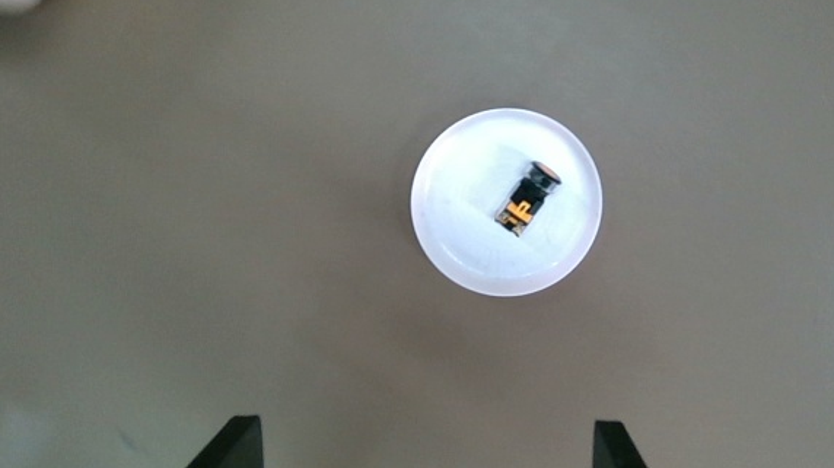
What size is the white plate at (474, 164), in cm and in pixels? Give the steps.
True size ≈ 18.5 cm
Opposite edges: (411, 201), (601, 201)
Size in the image = 601 − 411 = 190 px
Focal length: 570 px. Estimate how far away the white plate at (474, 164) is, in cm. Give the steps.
Distance from the camera = focal length × true size ÷ size in the image = 570 × 18.5 ÷ 190 = 55.5 cm
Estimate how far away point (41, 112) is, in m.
0.568
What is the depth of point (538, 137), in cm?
54.3
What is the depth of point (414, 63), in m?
0.541
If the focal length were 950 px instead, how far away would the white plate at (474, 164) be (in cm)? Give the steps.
Distance from the camera = focal length × true size ÷ size in the image = 950 × 18.5 ÷ 190 = 92.5 cm
